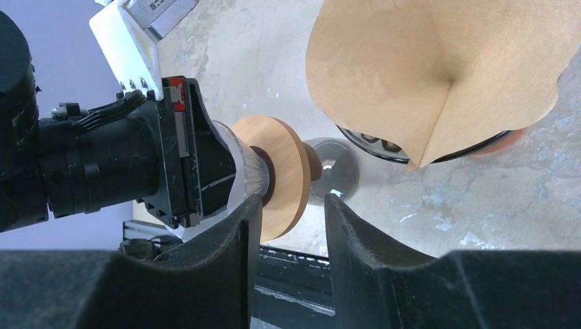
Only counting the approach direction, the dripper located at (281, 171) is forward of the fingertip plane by 7.9 centimeters.
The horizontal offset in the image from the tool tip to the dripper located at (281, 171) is 1.1 centimeters left.
